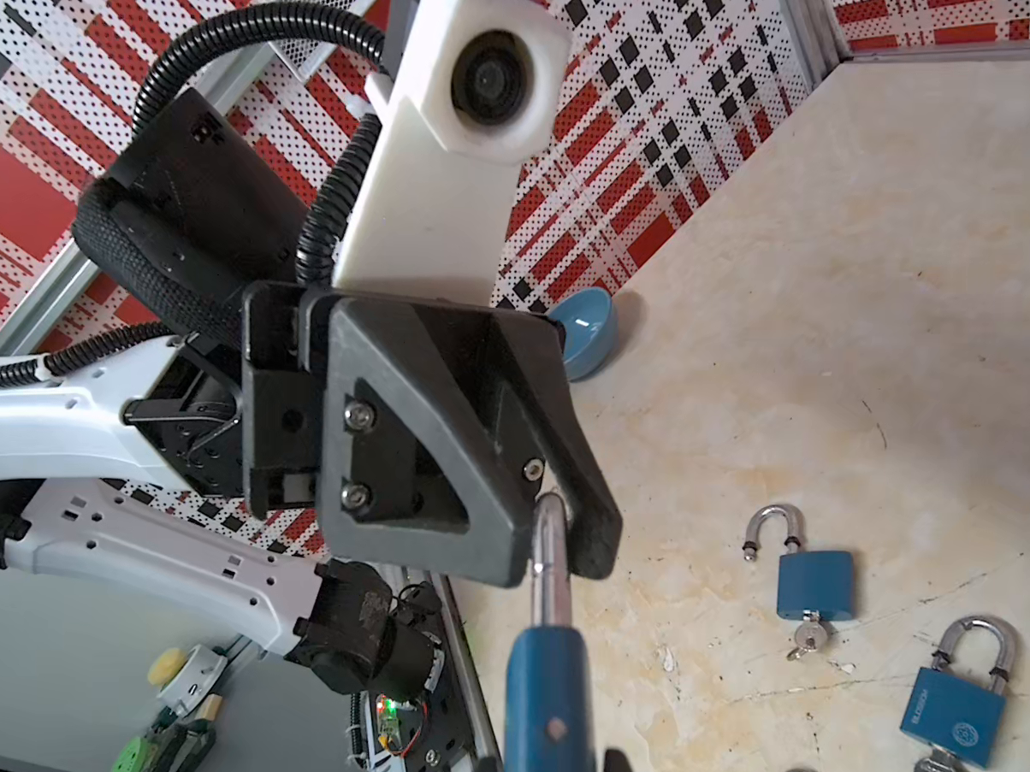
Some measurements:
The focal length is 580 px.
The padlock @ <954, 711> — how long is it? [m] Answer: About 0.073 m.
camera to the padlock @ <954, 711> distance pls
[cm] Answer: It's about 29.0 cm away.
